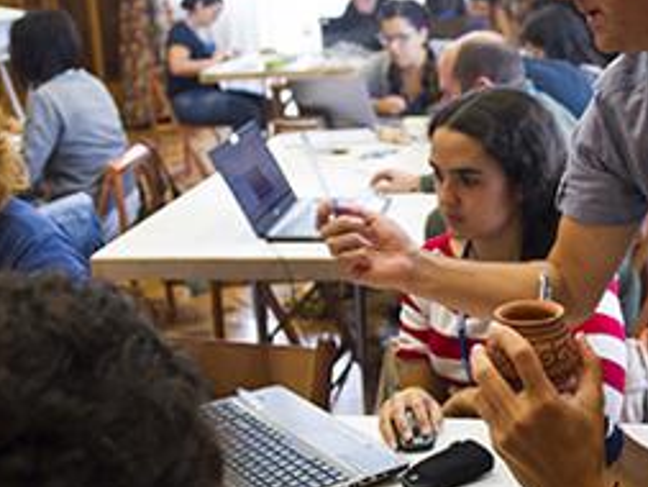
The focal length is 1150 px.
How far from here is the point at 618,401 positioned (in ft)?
6.21

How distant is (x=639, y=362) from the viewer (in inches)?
88.9

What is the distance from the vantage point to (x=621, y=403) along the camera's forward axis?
6.40ft

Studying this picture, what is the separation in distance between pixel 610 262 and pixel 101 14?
791cm

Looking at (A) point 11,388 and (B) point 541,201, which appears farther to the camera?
(B) point 541,201

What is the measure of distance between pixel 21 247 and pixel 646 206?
1.20 metres

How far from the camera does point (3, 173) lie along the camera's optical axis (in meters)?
2.31

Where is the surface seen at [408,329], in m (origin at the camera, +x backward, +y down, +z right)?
(-2.29, 0.17, 0.17)

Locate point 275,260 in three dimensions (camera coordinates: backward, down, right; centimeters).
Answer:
(-307, 4, -13)

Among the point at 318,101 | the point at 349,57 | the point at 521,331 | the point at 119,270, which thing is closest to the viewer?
the point at 521,331

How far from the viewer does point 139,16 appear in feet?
28.8

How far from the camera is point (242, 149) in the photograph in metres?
3.28

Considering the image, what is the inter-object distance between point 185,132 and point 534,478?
718 centimetres

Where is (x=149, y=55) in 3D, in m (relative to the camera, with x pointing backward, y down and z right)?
(-8.79, -1.43, -1.32)

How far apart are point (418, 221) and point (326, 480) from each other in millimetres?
1773

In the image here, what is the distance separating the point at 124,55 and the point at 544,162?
282 inches

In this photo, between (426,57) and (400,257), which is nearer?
(400,257)

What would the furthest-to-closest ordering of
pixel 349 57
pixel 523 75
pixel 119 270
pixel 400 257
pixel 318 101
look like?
pixel 349 57 > pixel 318 101 > pixel 523 75 > pixel 119 270 > pixel 400 257

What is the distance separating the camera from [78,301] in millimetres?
750

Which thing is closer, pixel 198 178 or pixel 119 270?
pixel 119 270

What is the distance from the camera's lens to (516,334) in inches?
44.1

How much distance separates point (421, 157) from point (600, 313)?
7.33ft

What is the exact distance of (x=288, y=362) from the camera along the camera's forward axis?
205 centimetres
